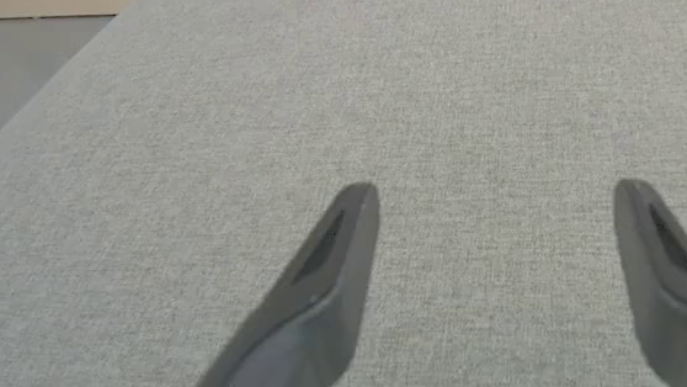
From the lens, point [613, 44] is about 26.6 cm away.
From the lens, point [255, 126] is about 29.6 cm away.
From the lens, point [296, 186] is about 25.9 cm away.
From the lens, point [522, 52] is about 28.0 cm away.
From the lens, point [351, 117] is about 27.9 cm away.
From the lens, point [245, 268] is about 23.8 cm away.
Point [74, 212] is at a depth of 29.2 cm.
